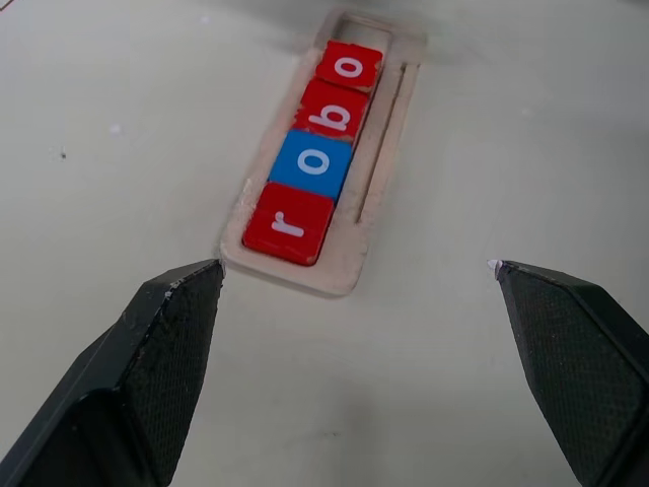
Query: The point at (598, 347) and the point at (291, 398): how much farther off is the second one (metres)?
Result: Approx. 0.081 m.
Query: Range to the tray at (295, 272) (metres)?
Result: Approx. 0.165 m.
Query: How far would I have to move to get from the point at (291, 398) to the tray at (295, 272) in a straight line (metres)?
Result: Approx. 0.049 m.
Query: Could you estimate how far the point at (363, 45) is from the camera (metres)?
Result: Approx. 0.226 m.
